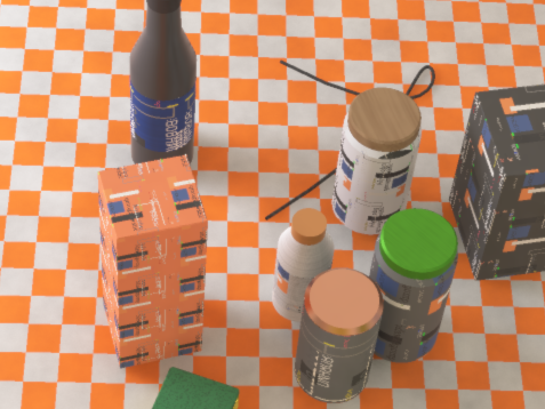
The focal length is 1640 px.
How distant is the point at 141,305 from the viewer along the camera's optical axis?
136.4 cm

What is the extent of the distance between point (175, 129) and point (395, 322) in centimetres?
28.0

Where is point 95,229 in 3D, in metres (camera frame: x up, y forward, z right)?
(-0.023, 1.523, -0.164)

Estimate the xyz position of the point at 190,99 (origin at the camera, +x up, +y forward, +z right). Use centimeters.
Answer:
(9.5, 149.0, -7.5)

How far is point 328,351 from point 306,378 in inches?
2.49

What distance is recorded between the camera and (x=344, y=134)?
1.453 metres

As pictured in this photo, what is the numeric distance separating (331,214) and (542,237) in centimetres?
20.3

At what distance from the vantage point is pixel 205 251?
1326 millimetres

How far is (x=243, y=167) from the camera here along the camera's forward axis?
1.576m

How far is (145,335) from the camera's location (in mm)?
1404

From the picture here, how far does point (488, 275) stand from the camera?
1511 millimetres

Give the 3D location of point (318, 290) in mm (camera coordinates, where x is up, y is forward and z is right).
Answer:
(-71, 1352, 38)

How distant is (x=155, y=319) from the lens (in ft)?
4.554

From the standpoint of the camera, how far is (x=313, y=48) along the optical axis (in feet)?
5.479

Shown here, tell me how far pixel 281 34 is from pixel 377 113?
0.268 metres

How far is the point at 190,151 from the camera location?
1557mm
